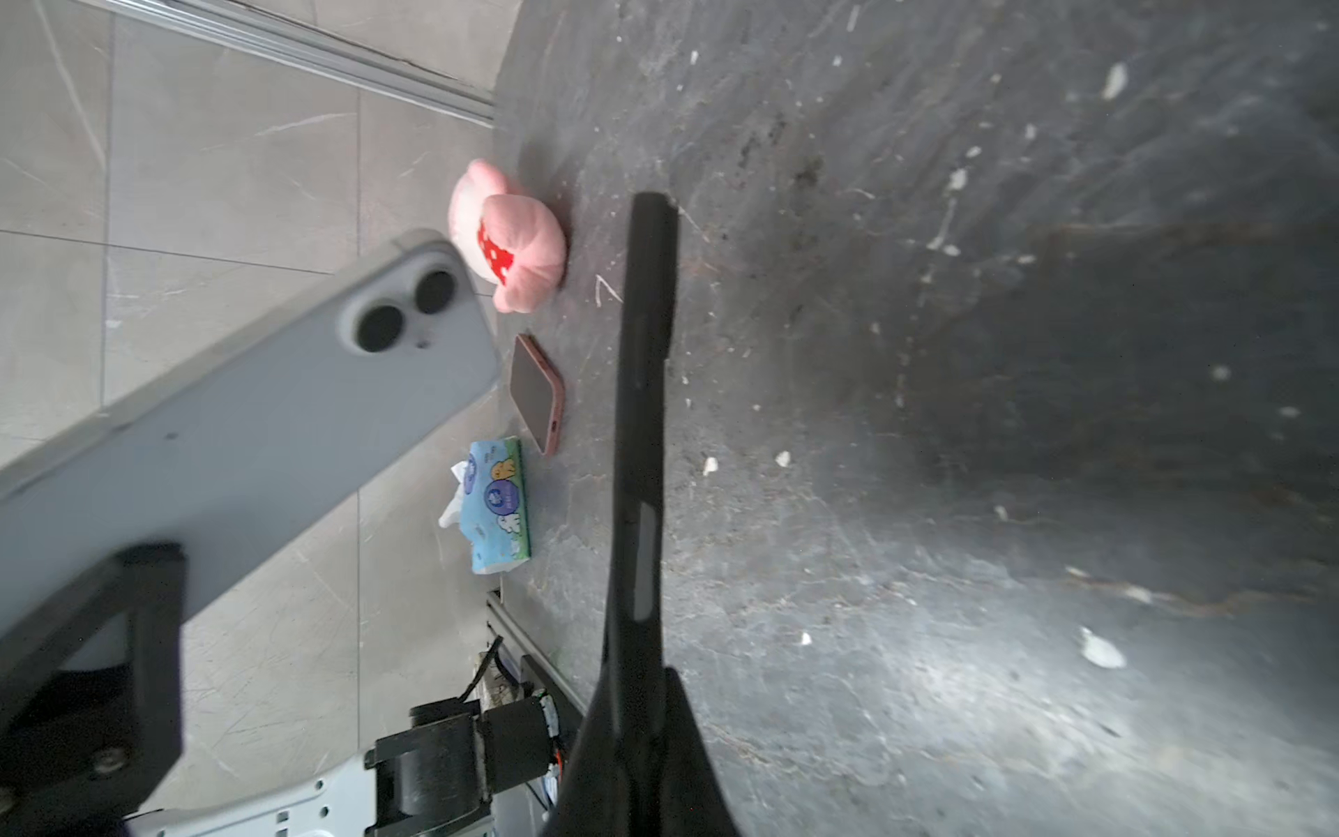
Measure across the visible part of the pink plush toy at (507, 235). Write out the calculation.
Real size ≈ 14.5 cm
Edges: (465, 172), (548, 296)
Apparent size = √((548 - 465)² + (296 - 172)²) = 149 px
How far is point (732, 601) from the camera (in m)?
0.24
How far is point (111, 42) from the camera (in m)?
0.55
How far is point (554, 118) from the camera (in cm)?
45.8
